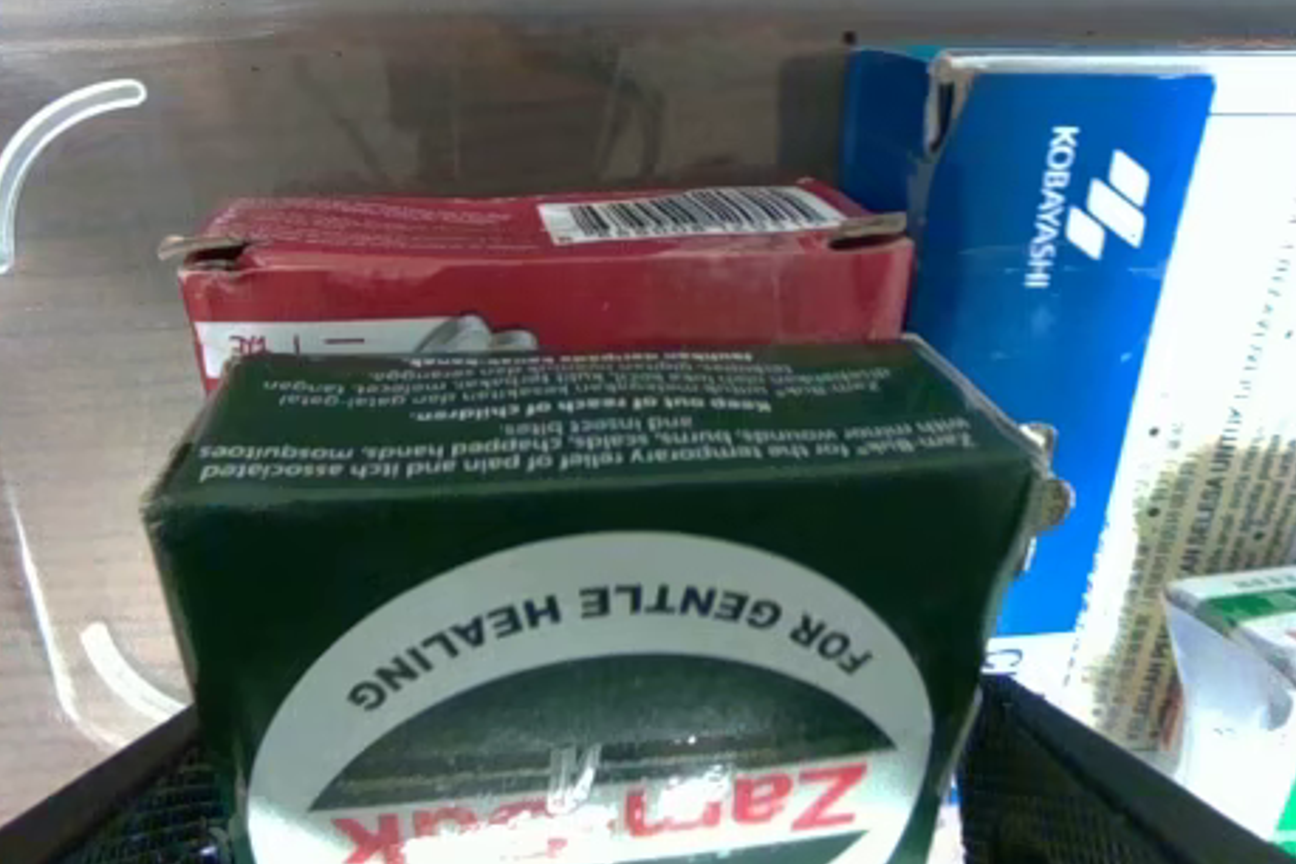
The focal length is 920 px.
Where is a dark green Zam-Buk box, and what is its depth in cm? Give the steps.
Pixel: (585, 588)
Edge pixels: (180, 631), (990, 623)
Span in the image = sqrt((990 - 180)^2 + (631 - 623)^2) = 810 px
Actual span ≈ 5.9 cm
Depth = focal length * actual span / span in the image = 920 * 5.9 / 810 = 6.7 cm
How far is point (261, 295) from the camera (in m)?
0.082
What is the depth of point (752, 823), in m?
0.076
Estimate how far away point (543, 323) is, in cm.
8.7
